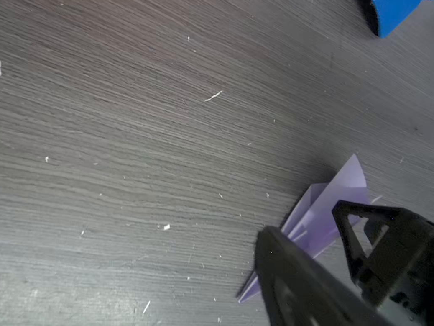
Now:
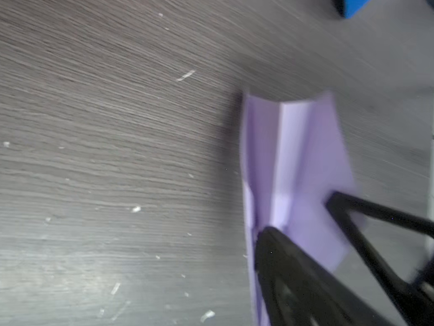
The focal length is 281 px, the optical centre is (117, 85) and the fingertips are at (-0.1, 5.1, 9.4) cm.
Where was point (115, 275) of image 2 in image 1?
[146, 293]
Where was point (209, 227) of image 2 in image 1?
[240, 249]
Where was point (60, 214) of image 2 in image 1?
[94, 228]
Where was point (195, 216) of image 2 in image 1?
[226, 237]
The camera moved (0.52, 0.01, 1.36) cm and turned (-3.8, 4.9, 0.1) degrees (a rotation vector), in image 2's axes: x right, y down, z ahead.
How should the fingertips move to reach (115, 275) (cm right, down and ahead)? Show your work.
Same point in image 1: (146, 293)
Lens distortion: small
With the camera's turn undone = (146, 293) rotated by (3.8, -4.9, -0.1) degrees = (121, 264)
Parallax in y = 264 - 275 = -11 px
Pixels from centre = 264 - 85 = 179 px
Depth = (focal length × move down - pixels from centre × move ahead) / parallax = (281 × 0.01 - 179 × 1.36) / (-11) = (2.81 - 243.44) / (-11) = -240.63 / (-11) = 21.9 cm
Right of the camera ≈ -0.2 cm
Down from the camera ≈ 13.9 cm
Offset = (right, down, depth) - fingertips = (-0.2, 13.9, 21.9) - (-0.1, 5.1, 9.4) = (-0.1, 8.8, 12.5) cm
Would closing now pinch that exact spot? no
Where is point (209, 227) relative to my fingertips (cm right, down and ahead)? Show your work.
Same point in image 1: (240, 249)
Lens distortion: small
With the camera's turn undone = (240, 249) rotated by (3.8, -4.9, -0.1) degrees = (209, 220)
Parallax in y = 220 - 227 = -7 px, too small to triangulate
Depth by eye ≈ 26.8 cm
Right of the camera ≈ 8.7 cm
Down from the camera ≈ 12.7 cm
Offset = (right, down, depth) - fingertips = (8.7, 12.7, 26.8) - (-0.1, 5.1, 9.4) = (8.8, 7.6, 17.4) cm
Would closing now pinch that exact spot? no
